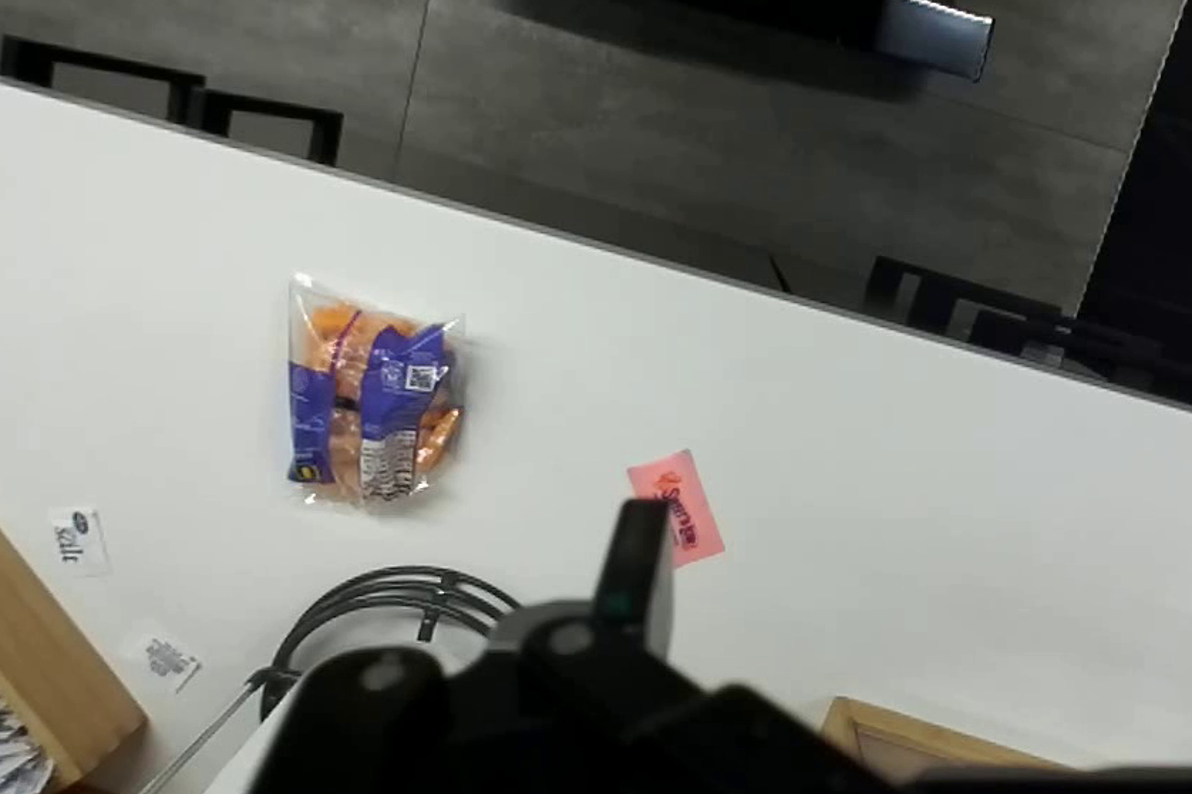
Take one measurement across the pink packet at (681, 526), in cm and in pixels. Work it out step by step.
True span ≈ 6.0 cm
Opposite edges: (658, 462), (694, 561)
Apparent span = √((694 - 658)² + (561 - 462)²) = 105 px
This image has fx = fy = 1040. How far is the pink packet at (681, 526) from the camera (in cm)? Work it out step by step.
Distance = focal length × true span / apparent span = 1040 × 6.0 / 105 = 59.4 cm
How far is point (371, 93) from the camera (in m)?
1.360
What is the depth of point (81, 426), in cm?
56.5
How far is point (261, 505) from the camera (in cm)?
57.5
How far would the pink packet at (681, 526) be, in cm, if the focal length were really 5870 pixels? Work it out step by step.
Distance = focal length × true span / apparent span = 5870 × 6.0 / 105 = 335.4 cm
